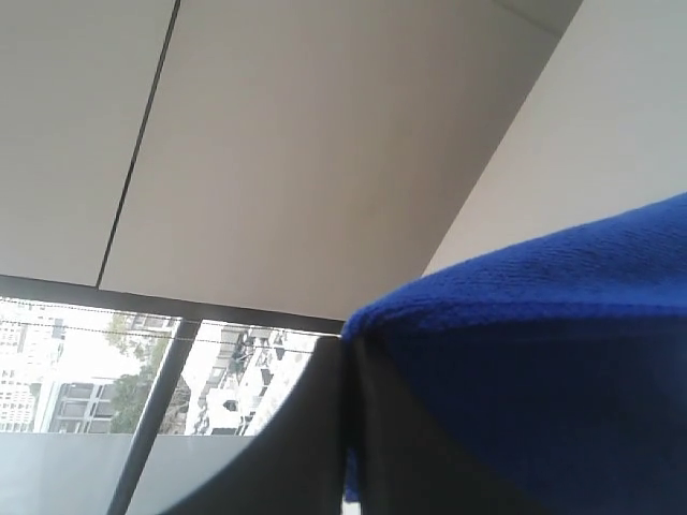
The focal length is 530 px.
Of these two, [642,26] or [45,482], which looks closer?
[642,26]

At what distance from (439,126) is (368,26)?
25.7 cm

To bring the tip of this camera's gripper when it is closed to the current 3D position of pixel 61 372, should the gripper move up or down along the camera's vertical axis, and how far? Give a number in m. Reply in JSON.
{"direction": "down", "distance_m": 0.313}

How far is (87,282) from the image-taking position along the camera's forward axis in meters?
1.041

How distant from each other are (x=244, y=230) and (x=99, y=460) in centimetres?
100.5

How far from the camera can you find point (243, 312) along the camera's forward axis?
1.235 m

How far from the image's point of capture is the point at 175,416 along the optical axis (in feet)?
5.174

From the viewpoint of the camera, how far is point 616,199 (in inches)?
21.18

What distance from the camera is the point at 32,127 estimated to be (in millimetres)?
832

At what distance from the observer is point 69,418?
4.727 ft

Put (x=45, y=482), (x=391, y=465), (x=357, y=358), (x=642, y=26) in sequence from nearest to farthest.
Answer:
1. (x=391, y=465)
2. (x=357, y=358)
3. (x=642, y=26)
4. (x=45, y=482)

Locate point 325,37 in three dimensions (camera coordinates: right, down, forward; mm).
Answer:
(-26, -327, 882)

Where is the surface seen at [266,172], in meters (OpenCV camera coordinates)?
(-0.143, -0.118, 1.009)

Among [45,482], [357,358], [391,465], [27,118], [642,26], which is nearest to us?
[391,465]

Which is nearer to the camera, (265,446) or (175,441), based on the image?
(265,446)

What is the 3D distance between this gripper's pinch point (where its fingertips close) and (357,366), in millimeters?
21

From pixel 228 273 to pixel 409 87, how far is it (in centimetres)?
53.7

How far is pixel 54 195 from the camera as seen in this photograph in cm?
91.1

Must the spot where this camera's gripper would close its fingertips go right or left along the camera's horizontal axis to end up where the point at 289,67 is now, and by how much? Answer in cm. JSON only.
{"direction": "left", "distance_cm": 9.0}

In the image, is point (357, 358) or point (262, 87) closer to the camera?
point (357, 358)

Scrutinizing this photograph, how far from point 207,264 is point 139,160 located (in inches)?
10.88

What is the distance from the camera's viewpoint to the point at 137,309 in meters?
1.122

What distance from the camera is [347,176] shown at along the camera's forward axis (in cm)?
106.6

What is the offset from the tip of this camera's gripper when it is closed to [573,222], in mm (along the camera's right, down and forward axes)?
(250, -44, 457)

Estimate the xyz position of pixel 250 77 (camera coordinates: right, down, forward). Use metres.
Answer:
(-0.153, -0.262, 0.889)

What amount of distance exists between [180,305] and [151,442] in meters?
0.683

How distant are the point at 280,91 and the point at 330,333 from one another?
69.5cm
